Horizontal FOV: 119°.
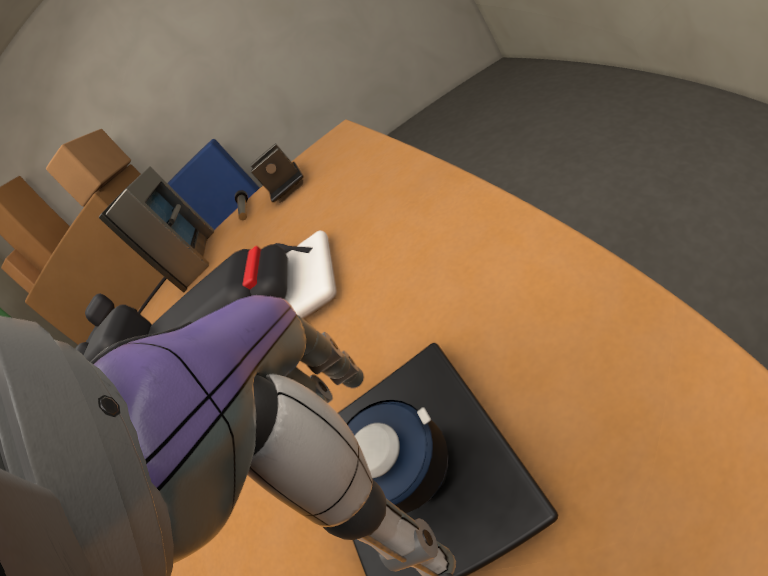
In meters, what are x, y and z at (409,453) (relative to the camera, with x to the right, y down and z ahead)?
(0.014, 0.094, 0.194)

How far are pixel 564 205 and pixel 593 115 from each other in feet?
2.33

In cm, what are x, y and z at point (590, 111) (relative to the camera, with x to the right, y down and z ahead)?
(108.0, -92.3, 156.5)

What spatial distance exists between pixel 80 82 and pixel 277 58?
1.48 meters

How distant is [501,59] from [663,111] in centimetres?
181.8

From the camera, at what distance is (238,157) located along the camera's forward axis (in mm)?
2445

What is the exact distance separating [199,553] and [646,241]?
4.420 ft

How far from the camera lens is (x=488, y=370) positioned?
268 mm

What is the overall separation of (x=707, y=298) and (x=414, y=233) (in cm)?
95.1

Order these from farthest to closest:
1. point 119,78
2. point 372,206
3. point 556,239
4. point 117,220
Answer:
point 119,78 → point 117,220 → point 372,206 → point 556,239

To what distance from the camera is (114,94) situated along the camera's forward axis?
6.032 feet

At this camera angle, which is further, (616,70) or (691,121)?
(616,70)

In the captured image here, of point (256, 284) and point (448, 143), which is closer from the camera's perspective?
point (256, 284)

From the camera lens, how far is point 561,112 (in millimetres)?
1694

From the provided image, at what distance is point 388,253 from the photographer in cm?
43.4

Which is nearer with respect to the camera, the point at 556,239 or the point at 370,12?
the point at 556,239

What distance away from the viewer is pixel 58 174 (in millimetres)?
1316

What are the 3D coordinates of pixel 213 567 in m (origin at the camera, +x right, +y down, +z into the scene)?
(-0.172, 0.282, 0.268)

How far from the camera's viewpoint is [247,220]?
2.756ft

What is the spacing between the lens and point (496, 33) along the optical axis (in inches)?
97.24

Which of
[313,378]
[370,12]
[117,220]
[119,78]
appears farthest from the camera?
[370,12]

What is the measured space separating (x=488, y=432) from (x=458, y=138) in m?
2.15

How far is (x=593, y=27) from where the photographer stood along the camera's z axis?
160.7cm
